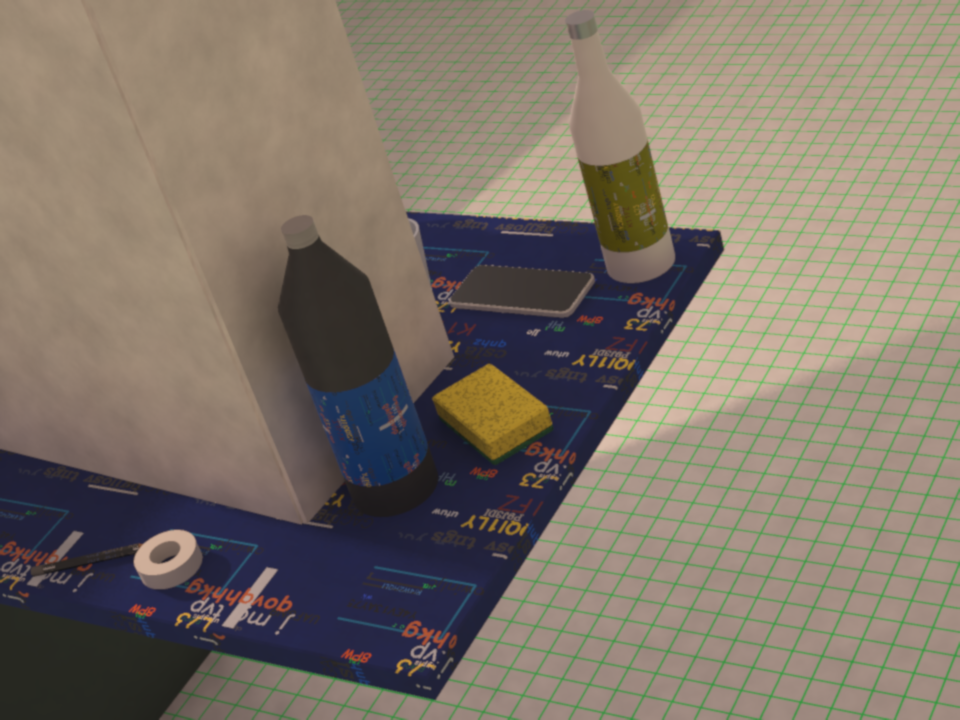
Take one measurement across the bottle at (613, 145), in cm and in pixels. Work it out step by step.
True size ≈ 7.3 cm
Endpoints: (577, 155), (646, 137)
Size in the image = √((646 - 577)² + (155 - 137)²) = 71 px
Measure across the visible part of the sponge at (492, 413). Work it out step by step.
True size ≈ 7.9 cm
Endpoints: (468, 443), (517, 384)
Size in the image = √((517 - 468)² + (443 - 384)²) = 77 px
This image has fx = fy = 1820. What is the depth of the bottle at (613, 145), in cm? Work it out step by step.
Distance from the camera = focal length · true size / size in the image = 1820 · 7.3 / 71 = 187.1 cm
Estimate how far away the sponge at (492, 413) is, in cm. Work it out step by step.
Distance from the camera = focal length · true size / size in the image = 1820 · 7.9 / 77 = 186.7 cm
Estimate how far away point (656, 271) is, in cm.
196.1
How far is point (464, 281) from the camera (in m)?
2.041
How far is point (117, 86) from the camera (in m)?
1.504
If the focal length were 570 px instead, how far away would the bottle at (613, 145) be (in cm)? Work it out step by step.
Distance from the camera = focal length · true size / size in the image = 570 · 7.3 / 71 = 58.6 cm
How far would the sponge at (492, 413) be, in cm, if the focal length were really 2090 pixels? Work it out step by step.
Distance from the camera = focal length · true size / size in the image = 2090 · 7.9 / 77 = 214.4 cm
